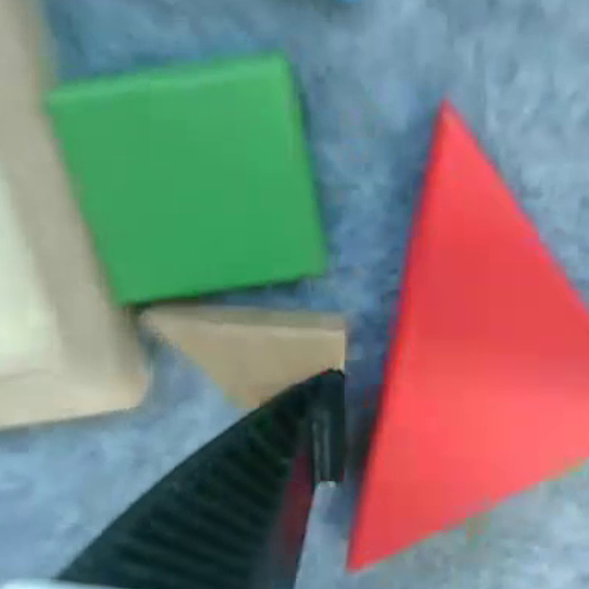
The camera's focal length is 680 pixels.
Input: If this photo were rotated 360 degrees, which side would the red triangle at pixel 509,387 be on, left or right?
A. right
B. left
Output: A.
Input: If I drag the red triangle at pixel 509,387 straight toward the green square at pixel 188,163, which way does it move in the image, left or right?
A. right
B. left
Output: B.
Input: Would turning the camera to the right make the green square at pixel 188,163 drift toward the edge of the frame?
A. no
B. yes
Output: B.
